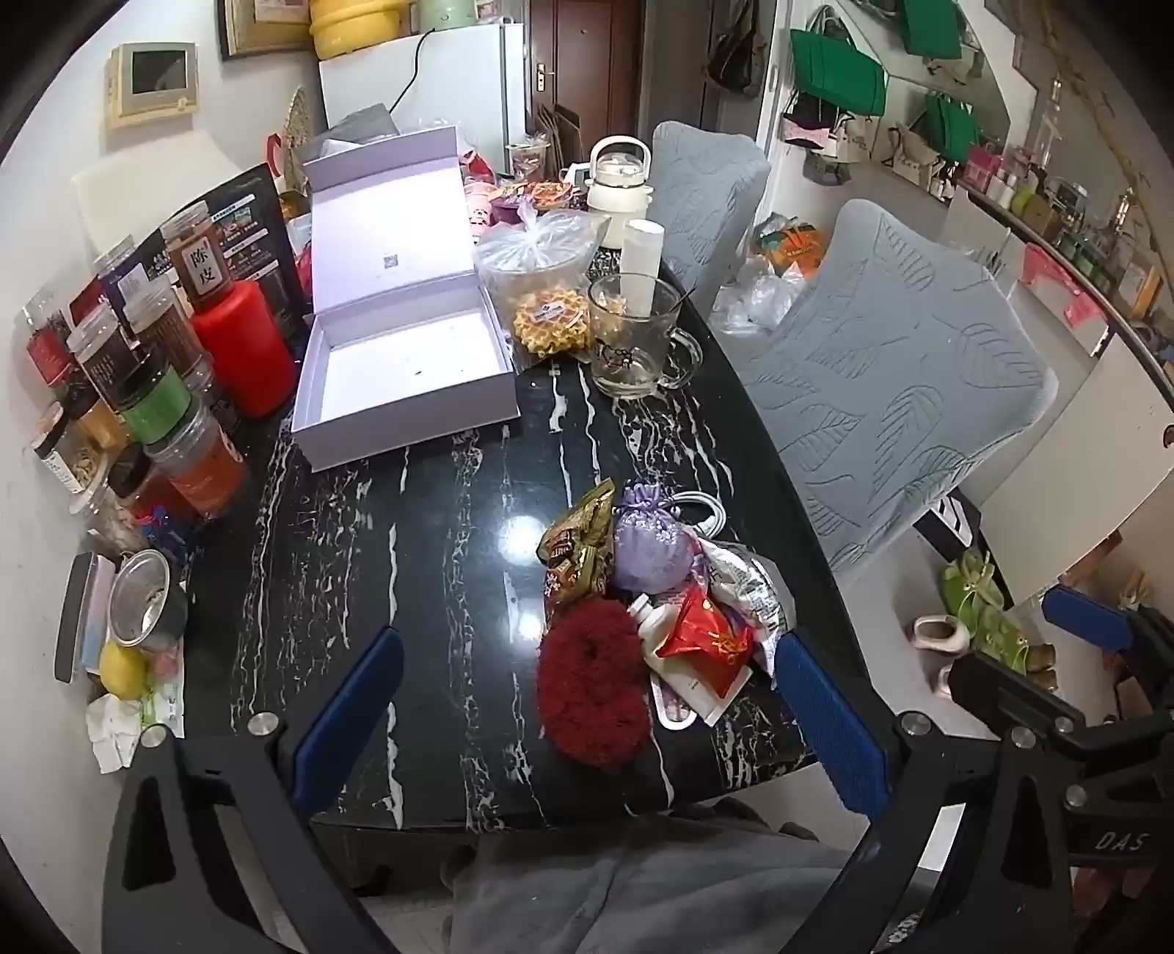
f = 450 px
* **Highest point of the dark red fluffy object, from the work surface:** 54 mm
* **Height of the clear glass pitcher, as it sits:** 109 mm
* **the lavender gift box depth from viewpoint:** 507 mm
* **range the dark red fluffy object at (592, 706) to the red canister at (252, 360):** 491 mm
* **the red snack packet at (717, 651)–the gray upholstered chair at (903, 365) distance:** 478 mm
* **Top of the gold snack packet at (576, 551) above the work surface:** 64 mm
